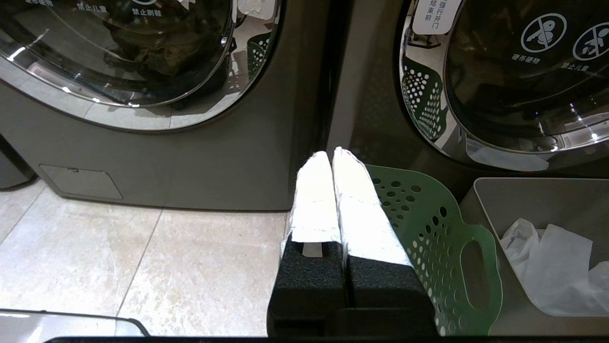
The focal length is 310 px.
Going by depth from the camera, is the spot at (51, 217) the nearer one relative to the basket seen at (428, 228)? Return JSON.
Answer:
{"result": false}
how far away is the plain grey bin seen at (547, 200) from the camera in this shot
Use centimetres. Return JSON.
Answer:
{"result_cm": 65.9}
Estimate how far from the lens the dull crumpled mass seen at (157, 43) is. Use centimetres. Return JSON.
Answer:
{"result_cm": 49.0}
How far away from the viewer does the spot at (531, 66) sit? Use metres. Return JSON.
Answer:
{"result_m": 0.456}
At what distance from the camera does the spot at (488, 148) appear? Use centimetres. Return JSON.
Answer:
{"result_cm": 57.2}
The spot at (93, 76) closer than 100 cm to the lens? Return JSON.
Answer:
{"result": true}
